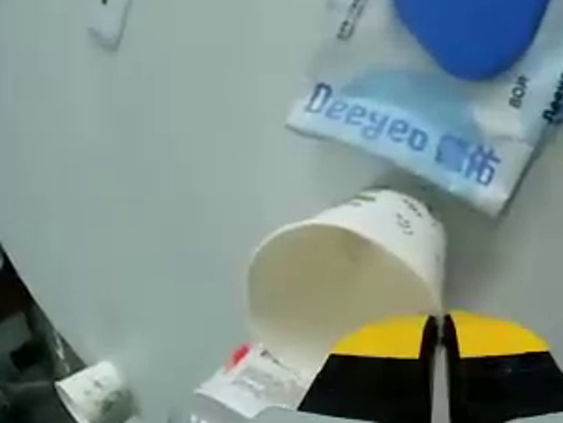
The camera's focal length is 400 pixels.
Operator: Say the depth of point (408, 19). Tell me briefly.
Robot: In this image, the depth of point (408, 19) is roughly 15.1 centimetres.
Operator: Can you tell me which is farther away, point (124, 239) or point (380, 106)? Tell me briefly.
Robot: As for point (124, 239) and point (380, 106), the farther away is point (124, 239).
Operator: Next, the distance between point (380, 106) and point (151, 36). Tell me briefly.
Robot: Between point (380, 106) and point (151, 36), the distance is 18.5 centimetres.
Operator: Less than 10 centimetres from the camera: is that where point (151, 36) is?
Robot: No.
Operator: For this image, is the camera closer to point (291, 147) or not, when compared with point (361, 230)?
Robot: No.
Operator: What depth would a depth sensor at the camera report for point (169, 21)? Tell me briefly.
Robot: From where the picture was taken, point (169, 21) is about 24.5 centimetres away.
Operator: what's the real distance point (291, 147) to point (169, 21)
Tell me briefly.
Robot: Taking depth into account, point (291, 147) and point (169, 21) are 12.8 centimetres apart.
